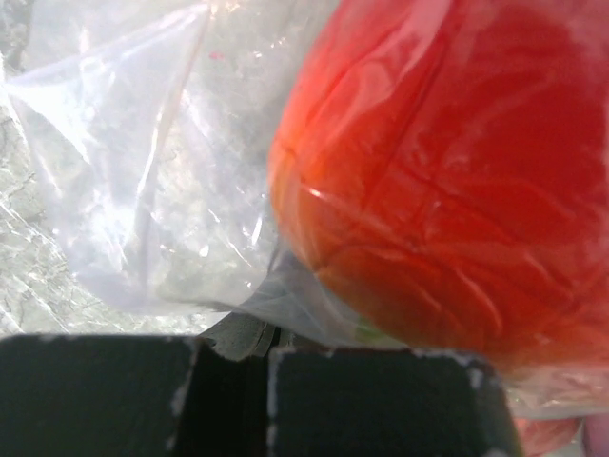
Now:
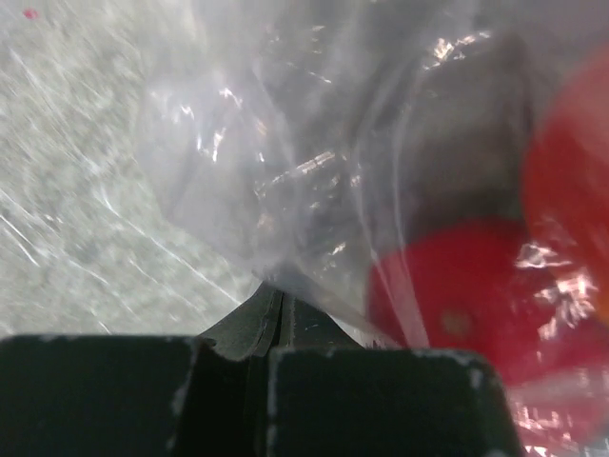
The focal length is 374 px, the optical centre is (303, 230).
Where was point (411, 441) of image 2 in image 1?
on the gripper
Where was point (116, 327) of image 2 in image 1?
hidden
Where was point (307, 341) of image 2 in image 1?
on the gripper
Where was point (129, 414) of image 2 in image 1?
on the gripper
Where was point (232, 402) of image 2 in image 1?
on the gripper
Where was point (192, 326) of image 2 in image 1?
hidden
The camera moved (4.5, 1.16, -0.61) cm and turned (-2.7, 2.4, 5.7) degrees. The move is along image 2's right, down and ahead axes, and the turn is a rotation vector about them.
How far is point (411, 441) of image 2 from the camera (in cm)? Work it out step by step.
In image 1: it moves with the camera, so can't triangulate
Estimated depth: about 2.9 cm
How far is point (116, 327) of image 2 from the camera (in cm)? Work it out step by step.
In image 1: hidden, so can't triangulate
Estimated depth: about 21.7 cm
